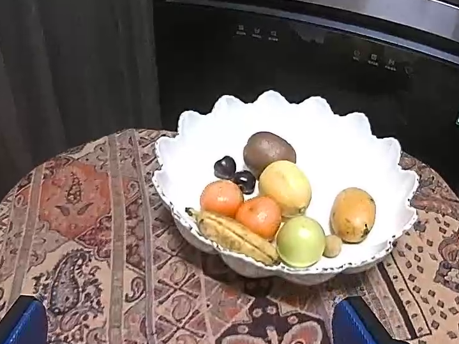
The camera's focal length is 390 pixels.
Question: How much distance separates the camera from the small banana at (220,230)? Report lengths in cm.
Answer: About 36.7 cm

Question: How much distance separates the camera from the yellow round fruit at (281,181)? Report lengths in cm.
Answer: About 39.6 cm

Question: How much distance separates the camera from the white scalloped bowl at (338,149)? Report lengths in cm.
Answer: About 46.9 cm

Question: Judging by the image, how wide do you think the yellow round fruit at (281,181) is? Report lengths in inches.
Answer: About 2.3 in

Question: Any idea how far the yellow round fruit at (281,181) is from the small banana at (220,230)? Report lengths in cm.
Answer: About 8.6 cm

